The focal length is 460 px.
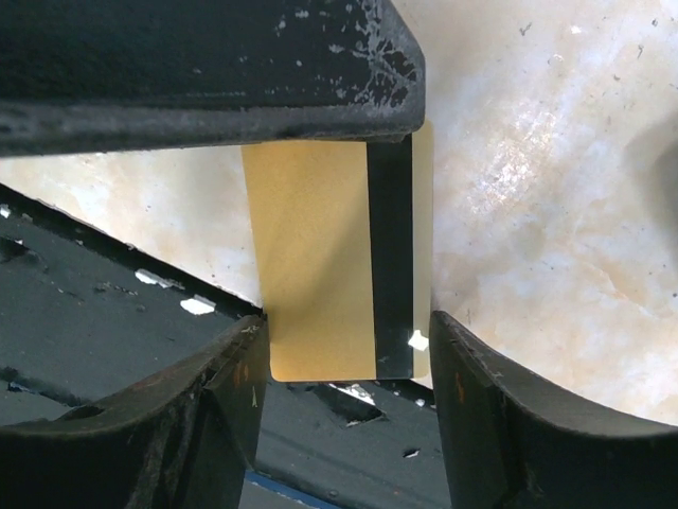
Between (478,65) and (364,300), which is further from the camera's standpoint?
(364,300)

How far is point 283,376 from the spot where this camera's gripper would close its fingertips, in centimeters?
3.0

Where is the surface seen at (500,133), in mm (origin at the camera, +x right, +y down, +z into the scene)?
(45, -33, 125)

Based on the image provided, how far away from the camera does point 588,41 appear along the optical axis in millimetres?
114

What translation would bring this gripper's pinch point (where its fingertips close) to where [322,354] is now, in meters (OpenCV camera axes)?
(-0.007, 0.012, 0.004)

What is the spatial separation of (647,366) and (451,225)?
88 millimetres

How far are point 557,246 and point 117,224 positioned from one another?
135 millimetres

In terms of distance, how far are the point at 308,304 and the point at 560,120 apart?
9.1 cm

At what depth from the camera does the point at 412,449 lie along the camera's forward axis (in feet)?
0.556

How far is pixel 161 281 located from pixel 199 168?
0.040 metres

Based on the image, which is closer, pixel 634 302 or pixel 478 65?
pixel 478 65

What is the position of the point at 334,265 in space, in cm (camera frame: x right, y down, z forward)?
(-0.1, 0.3, 14.0)

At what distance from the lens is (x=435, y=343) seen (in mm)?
130

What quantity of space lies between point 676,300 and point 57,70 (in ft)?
0.556

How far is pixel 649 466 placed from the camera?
0.134 ft

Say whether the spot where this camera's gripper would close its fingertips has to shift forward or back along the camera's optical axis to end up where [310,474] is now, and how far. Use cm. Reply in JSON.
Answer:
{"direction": "forward", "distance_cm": 2.7}

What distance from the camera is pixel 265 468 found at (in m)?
0.175

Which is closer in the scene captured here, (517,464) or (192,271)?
(517,464)

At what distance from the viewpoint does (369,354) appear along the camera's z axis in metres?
0.152

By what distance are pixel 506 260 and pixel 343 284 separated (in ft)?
0.167

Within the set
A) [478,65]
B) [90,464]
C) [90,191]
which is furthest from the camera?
[90,191]

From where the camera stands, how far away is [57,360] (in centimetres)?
16.0

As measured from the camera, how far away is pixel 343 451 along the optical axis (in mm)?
171

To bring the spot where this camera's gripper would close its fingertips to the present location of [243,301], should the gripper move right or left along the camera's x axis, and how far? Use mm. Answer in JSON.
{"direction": "left", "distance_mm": 33}

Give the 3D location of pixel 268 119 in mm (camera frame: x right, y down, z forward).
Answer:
(-8, -16, 56)

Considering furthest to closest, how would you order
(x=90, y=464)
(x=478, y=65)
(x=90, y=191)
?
(x=90, y=191) → (x=478, y=65) → (x=90, y=464)

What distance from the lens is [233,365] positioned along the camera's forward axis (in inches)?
4.06
